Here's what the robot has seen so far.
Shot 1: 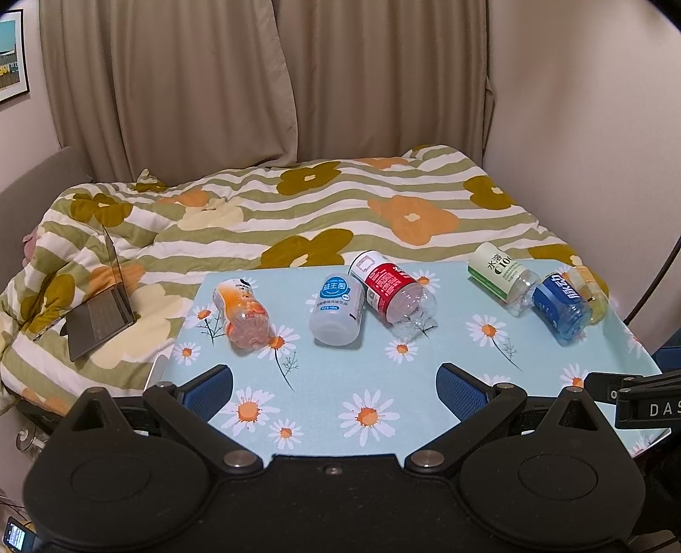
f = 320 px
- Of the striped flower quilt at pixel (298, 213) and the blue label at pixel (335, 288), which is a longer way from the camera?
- The more distant is the striped flower quilt.
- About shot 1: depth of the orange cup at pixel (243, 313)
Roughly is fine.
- I'd say 36 centimeters.
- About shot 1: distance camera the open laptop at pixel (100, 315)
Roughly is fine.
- Roughly 70 centimeters from the viewpoint.
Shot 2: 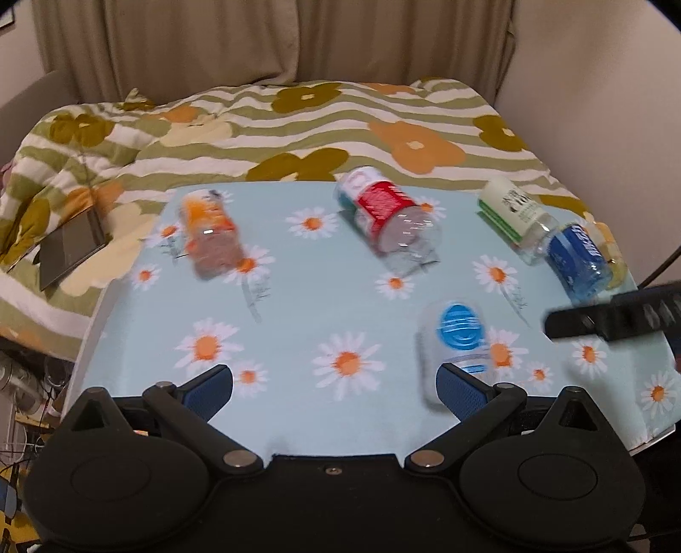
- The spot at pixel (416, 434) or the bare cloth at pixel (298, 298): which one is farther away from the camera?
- I'd go with the bare cloth at pixel (298, 298).
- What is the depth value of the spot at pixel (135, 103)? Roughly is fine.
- The depth is 110 centimeters.
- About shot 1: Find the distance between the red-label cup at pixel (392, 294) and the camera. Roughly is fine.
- Somewhere near 38 centimeters.
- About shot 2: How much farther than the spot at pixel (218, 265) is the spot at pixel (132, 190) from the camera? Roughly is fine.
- It's 40 centimeters deeper.
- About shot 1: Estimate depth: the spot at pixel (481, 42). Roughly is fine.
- I'd say 100 centimeters.
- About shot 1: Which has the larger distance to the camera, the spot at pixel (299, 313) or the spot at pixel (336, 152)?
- Looks like the spot at pixel (336, 152).
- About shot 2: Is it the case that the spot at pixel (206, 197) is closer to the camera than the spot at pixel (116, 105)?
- Yes.
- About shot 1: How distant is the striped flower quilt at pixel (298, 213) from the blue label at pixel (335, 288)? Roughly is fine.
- It's about 69 centimeters.
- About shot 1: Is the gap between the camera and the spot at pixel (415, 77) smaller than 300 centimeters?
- Yes.
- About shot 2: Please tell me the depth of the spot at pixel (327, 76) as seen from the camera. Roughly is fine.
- Approximately 120 centimeters.
